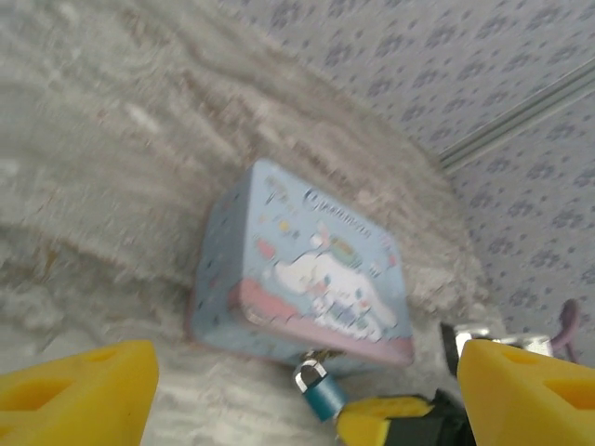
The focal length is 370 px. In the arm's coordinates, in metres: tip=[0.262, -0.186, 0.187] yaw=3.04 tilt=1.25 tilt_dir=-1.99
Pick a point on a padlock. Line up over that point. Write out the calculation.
Padlock: at (325, 397)
Spot straight below the gripper: (88, 437)
Error right in the picture ≈ 0.133 m
Error up in the picture ≈ 0.034 m
Picture right, in the arm's axes = (cos(yaw), sin(yaw)) = (cos(3.04), sin(3.04)) = (-0.995, 0.101)
Picture up, in the arm's axes = (-sin(yaw), cos(yaw)) = (-0.101, -0.995)
Move = error right · picture right + error up · picture up = 0.133 · (-0.995, 0.101) + 0.034 · (-0.101, -0.995) = (-0.136, -0.020) m
Goal = tip + move = (0.262, -0.186) + (-0.136, -0.020) = (0.126, -0.206) m
Distance to move = √((-0.136)² + (-0.020)²) = 0.137 m
Lined up to begin with (within 0.02 m)? 0.137 ≥ 0.02, so no
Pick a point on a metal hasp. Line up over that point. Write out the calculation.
Metal hasp: at (456, 334)
Spot straight below the gripper: (88, 437)
Error right in the picture ≈ 0.193 m
Error up in the picture ≈ 0.073 m
Picture right, in the arm's axes = (cos(yaw), sin(yaw)) = (cos(3.04), sin(3.04)) = (-0.995, 0.101)
Picture up, in the arm's axes = (-sin(yaw), cos(yaw)) = (-0.101, -0.995)
Move = error right · picture right + error up · picture up = 0.193 · (-0.995, 0.101) + 0.073 · (-0.101, -0.995) = (-0.199, -0.053) m
Goal = tip + move = (0.262, -0.186) + (-0.199, -0.053) = (0.063, -0.239) m
Distance to move = √((-0.199)² + (-0.053)²) = 0.206 m
Lined up to begin with (within 0.02 m)? 0.206 ≥ 0.02, so no
